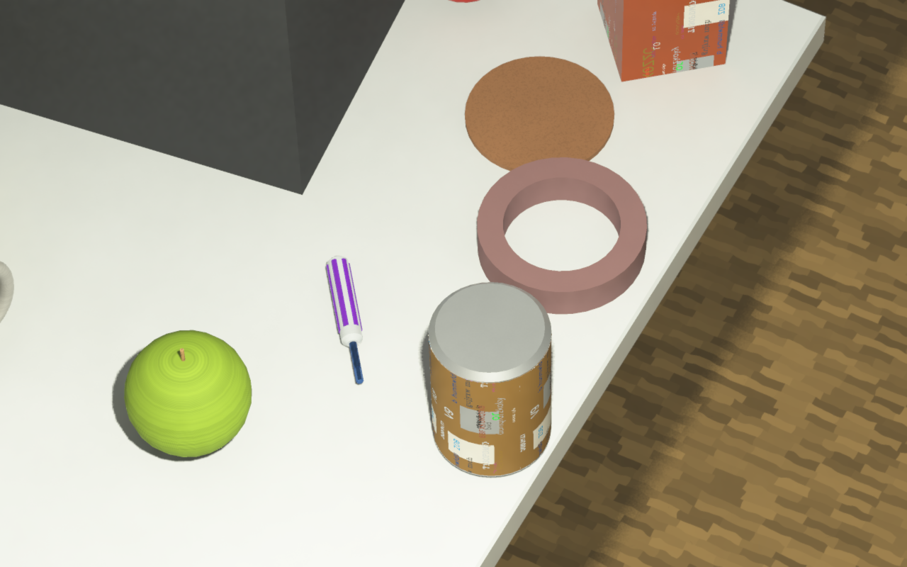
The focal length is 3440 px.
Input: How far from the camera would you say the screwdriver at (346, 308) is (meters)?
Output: Estimated at 2.19 m.
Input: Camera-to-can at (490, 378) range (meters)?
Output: Somewhere near 2.04 m.
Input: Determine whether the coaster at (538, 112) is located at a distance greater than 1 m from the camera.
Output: yes
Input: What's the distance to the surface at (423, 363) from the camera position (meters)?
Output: The depth is 2.18 m.
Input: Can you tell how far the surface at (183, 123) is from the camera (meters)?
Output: It's roughly 2.25 m from the lens.
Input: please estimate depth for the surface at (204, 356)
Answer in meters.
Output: That's 2.10 m.
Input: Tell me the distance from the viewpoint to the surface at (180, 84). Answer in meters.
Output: 2.22 m from the camera.
